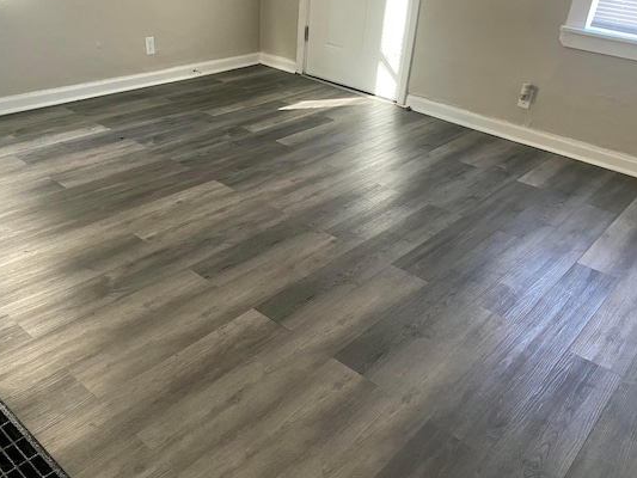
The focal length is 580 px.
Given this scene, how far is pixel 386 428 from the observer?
1701 millimetres

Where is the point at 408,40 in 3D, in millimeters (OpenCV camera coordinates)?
(639, -1417, 4158)

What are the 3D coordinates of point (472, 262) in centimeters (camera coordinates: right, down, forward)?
(68, 10, 255)

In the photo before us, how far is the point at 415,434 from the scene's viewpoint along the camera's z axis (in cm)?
169

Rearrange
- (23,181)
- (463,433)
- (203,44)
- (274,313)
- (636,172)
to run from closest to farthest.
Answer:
(463,433)
(274,313)
(23,181)
(636,172)
(203,44)

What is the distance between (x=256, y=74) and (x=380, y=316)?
3.26 meters

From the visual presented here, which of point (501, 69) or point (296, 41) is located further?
point (296, 41)

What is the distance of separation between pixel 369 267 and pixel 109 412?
3.91 ft

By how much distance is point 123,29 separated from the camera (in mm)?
4070

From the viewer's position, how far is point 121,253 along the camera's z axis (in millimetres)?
2386

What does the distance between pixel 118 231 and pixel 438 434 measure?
1.61 m

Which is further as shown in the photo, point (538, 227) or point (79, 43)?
point (79, 43)

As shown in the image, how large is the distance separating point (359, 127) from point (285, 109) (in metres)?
0.59

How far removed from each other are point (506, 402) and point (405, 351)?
0.36 meters

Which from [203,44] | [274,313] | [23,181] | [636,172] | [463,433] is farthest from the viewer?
[203,44]

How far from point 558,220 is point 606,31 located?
126cm

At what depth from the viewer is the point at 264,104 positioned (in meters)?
4.21

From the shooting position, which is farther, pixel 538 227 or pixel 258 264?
pixel 538 227

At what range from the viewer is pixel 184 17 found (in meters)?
4.42

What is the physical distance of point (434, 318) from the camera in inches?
85.5

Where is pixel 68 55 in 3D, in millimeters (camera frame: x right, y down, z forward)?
(-1649, -1210, 3833)

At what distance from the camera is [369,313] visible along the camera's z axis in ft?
7.10

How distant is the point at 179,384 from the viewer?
70.1 inches
